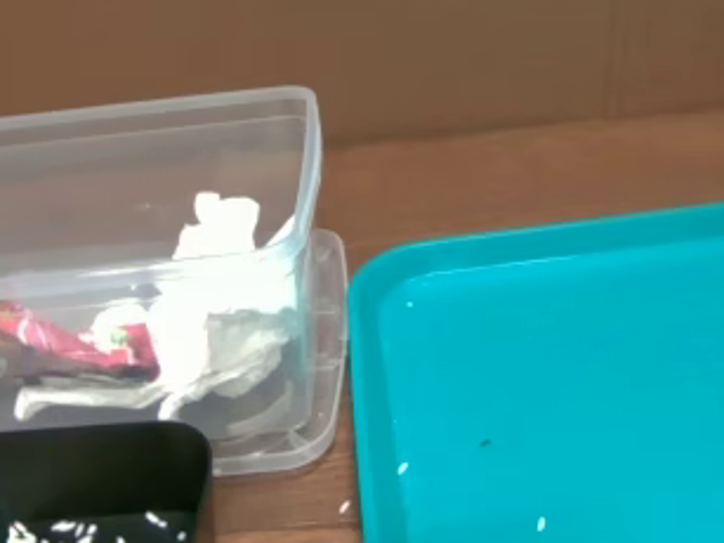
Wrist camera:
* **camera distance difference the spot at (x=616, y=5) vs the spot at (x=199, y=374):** 23.4 cm.
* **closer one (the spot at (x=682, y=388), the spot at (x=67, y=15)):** The spot at (x=682, y=388).
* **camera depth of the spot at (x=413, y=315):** 41.3 cm.
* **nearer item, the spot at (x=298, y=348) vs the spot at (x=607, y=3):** The spot at (x=298, y=348).
